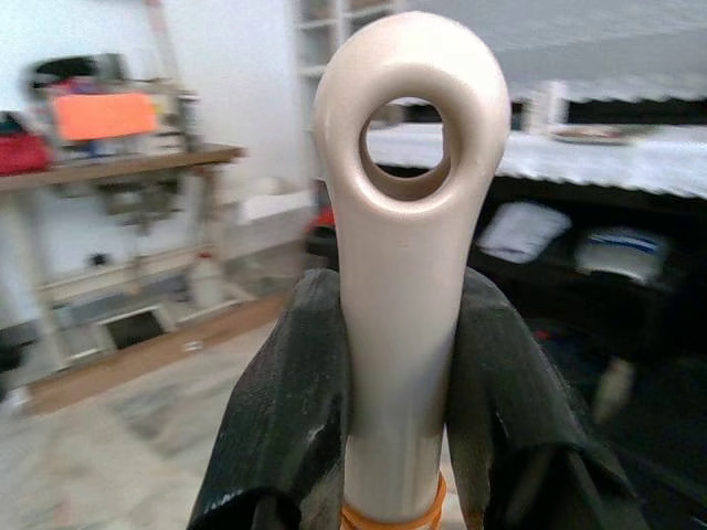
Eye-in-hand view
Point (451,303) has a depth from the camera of 0.072 m.
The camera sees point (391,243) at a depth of 0.067 m.
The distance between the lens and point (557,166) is 1.105 m.
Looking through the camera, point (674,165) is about 0.951 m away.
